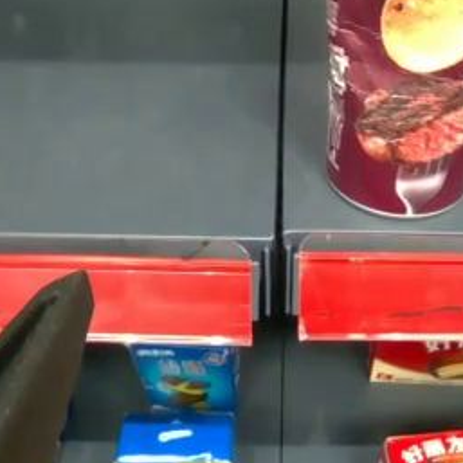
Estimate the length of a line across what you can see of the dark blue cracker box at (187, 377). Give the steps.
Physical span ~ 9.7 cm
Edge pixels: (140, 377), (236, 379)
Span in pixels = sqrt((236 - 140)**2 + (379 - 377)**2) = 96 px
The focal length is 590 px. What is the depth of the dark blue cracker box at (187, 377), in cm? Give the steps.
Depth = focal length * physical span / span in pixels = 590 * 9.7 / 96 = 59.6 cm
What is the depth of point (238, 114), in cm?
30.8
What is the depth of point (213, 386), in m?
0.60
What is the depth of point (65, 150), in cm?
29.4
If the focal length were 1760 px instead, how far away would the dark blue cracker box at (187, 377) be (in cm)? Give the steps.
Depth = focal length * physical span / span in pixels = 1760 * 9.7 / 96 = 177.8 cm
